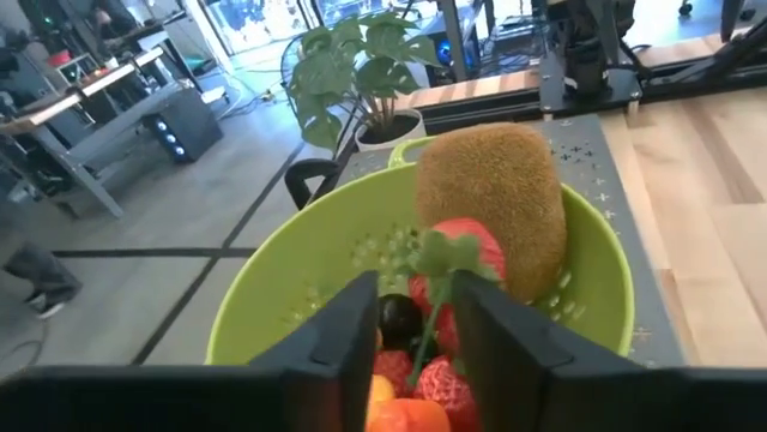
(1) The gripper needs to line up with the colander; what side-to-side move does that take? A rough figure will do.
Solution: 36 mm to the left.
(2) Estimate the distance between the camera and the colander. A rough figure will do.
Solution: 216 mm.
